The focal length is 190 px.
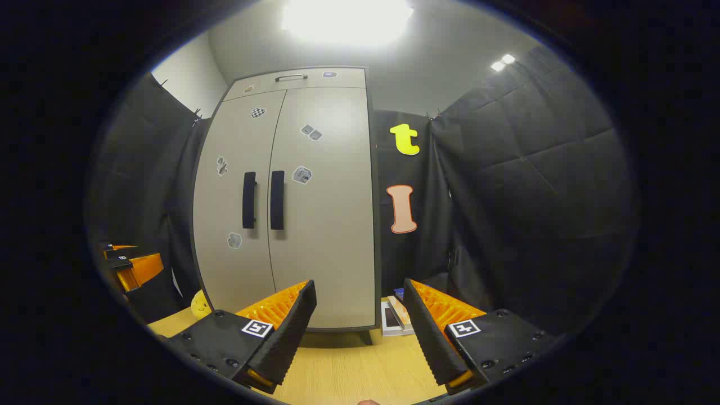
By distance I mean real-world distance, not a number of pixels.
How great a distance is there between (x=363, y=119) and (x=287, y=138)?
210 millimetres

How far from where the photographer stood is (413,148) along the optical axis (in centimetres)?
109.8

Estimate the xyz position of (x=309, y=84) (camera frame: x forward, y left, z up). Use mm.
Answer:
(429, 164, 440)

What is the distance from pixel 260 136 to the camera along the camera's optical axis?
404mm

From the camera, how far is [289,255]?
39.5 centimetres

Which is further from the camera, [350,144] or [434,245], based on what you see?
[434,245]

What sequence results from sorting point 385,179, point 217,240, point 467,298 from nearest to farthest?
1. point 217,240
2. point 467,298
3. point 385,179

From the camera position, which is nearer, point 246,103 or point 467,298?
point 246,103

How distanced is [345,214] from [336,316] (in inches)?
12.37

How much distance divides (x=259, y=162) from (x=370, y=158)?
11.38 inches

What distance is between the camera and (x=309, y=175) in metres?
0.412

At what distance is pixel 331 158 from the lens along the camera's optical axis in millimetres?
420

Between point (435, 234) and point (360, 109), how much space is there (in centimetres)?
85.2

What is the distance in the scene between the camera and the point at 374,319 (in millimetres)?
406

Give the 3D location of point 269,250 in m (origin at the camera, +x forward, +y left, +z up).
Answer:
(0.392, 0.226, -0.120)

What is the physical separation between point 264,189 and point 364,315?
0.452 m

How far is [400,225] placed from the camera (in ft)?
3.608

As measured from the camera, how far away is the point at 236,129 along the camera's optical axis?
1.296 feet

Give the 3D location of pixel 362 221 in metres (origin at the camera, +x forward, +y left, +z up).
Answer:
(0.419, -0.003, -0.040)

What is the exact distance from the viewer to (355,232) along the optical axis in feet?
1.363

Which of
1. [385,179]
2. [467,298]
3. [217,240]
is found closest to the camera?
[217,240]

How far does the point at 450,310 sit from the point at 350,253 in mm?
339

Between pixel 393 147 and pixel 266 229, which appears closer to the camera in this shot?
pixel 266 229
